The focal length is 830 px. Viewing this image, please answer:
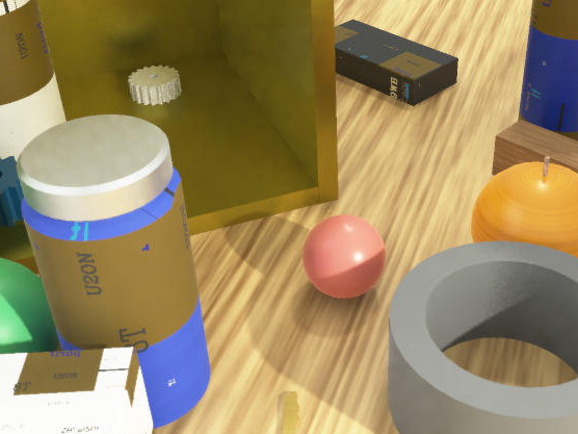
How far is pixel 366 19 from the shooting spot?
72.3 cm

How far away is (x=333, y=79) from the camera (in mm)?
455

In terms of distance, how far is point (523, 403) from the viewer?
30.5cm

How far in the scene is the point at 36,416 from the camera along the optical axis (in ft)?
0.951

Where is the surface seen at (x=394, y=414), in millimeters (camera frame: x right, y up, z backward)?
(46, -86, -358)

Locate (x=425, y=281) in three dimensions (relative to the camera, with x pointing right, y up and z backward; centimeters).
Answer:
(6.0, -2.9, -36.4)

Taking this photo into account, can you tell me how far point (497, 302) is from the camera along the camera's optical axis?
1.269 feet

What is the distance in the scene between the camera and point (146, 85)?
58.0 cm

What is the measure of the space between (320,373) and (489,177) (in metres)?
0.193

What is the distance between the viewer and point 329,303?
42.7 cm

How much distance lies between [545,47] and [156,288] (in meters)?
0.300

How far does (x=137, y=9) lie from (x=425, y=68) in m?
0.215

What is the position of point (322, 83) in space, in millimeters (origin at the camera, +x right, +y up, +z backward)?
(19, 73, -454)

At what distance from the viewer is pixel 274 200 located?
487mm

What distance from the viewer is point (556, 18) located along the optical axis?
1.577ft
